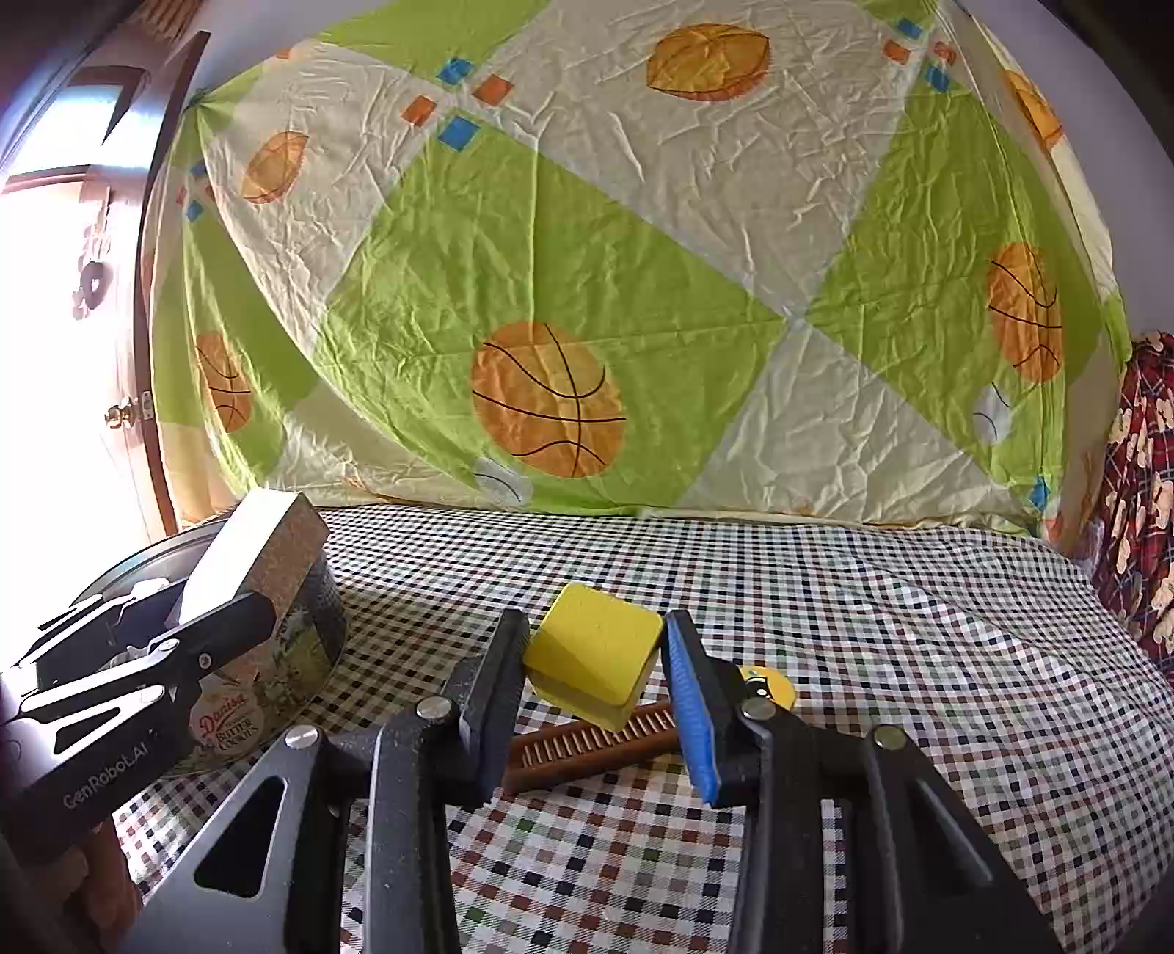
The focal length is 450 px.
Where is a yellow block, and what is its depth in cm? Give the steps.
Location: (594, 652)
Edge pixels: (536, 629), (647, 679)
Span in the image = sqrt((647 - 536)^2 + (679 - 629)^2) = 122 px
Physical span: about 3.0 cm
Depth = focal length * physical span / span in the image = 450 * 3.0 / 122 = 11.1 cm
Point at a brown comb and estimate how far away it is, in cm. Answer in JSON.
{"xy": [587, 744], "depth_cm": 18.8}
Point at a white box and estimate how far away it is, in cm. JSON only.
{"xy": [249, 557], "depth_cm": 13.1}
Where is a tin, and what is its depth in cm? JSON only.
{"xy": [293, 652], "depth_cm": 20.4}
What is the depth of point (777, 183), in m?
0.313
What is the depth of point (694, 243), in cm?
35.0
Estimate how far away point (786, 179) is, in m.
0.309
